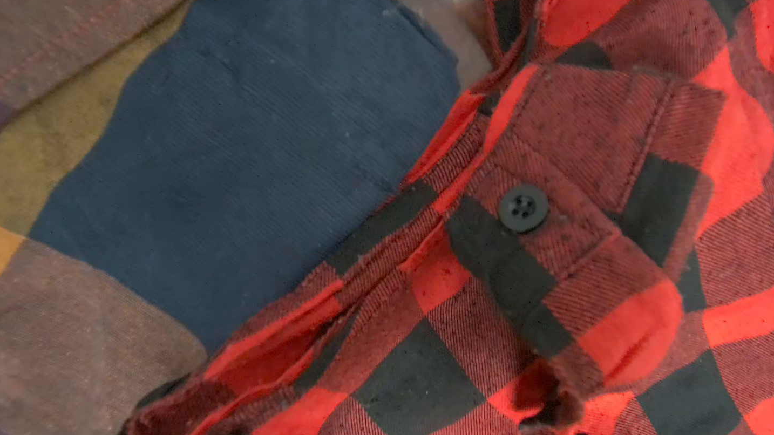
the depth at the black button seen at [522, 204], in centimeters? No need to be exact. 9 cm
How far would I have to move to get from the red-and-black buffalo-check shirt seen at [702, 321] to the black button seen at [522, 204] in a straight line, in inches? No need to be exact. 4 in
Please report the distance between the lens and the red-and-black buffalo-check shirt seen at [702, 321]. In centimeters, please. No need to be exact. 14 cm
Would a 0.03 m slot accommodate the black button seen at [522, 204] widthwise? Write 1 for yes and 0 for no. 1
